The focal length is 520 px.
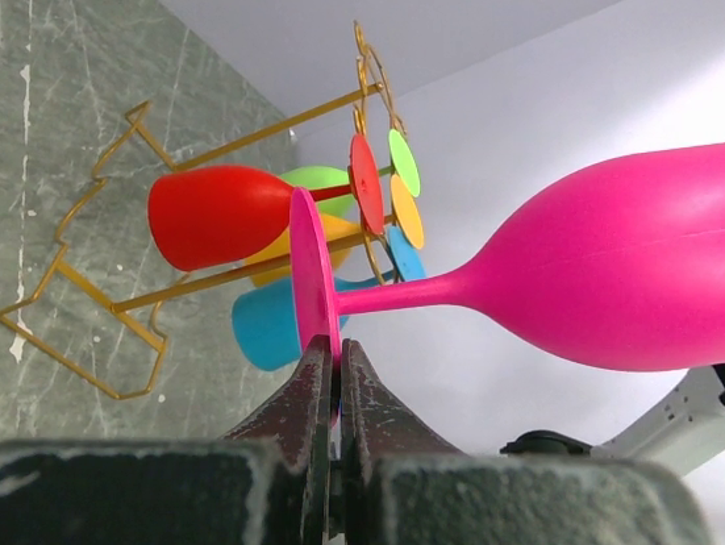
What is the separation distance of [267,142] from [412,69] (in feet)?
1.081

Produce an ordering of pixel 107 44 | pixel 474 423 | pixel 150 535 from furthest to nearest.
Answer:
1. pixel 474 423
2. pixel 107 44
3. pixel 150 535

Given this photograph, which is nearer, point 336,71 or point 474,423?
point 474,423

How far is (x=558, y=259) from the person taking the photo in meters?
0.168

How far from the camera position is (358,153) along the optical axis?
37.0 cm

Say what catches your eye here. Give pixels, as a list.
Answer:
- pink glass (634, 266)

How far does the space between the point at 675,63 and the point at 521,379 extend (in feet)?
1.993

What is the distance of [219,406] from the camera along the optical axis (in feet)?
2.224

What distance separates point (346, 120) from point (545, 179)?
0.458m

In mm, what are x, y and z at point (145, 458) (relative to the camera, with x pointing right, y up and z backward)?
(-15, -13, -35)

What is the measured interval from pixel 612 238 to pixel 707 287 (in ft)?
0.109

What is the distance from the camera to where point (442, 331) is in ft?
3.130

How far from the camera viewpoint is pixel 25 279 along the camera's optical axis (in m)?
0.475

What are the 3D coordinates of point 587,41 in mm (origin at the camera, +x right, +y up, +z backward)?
(420, 431, -977)

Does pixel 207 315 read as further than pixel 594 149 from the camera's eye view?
No

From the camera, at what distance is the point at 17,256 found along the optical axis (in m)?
0.475

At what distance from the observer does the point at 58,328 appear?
0.492 meters

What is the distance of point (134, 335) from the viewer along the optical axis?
0.579m
